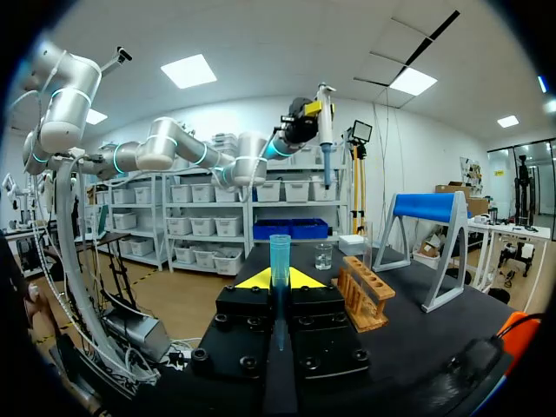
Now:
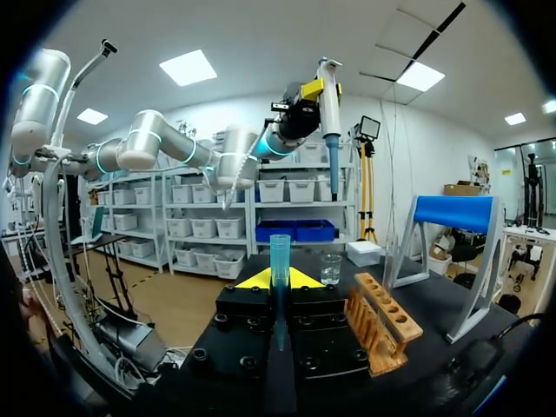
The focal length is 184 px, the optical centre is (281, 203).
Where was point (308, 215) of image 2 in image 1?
[303, 213]
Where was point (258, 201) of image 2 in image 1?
[255, 200]
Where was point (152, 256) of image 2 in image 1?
[151, 254]
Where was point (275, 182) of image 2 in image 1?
[272, 182]
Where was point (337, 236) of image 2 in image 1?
[330, 234]
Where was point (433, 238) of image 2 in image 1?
[424, 237]
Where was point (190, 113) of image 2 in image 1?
[189, 114]
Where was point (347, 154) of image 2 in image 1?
[340, 156]
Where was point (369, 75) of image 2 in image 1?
[363, 80]
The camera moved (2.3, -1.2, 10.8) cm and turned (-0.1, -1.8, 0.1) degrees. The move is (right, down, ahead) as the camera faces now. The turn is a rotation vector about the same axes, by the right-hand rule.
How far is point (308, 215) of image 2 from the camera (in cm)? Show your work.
Same point in image 1: (303, 213)
Lens distortion: small
Corrected for the turn = (303, 213) rotated by (0.1, 1.8, -0.1) degrees = (309, 213)
Parallax in y = 213 - 215 = -2 px, too small to triangulate
Estimated depth ~ 249.0 cm
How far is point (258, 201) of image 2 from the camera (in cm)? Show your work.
Same point in image 1: (255, 200)
Lens distortion: small
Corrected for the turn = (255, 200) rotated by (0.1, 1.8, -0.1) degrees = (261, 200)
Parallax in x = 261 - 258 = 3 px, too small to triangulate
Estimated depth ~ 206.0 cm
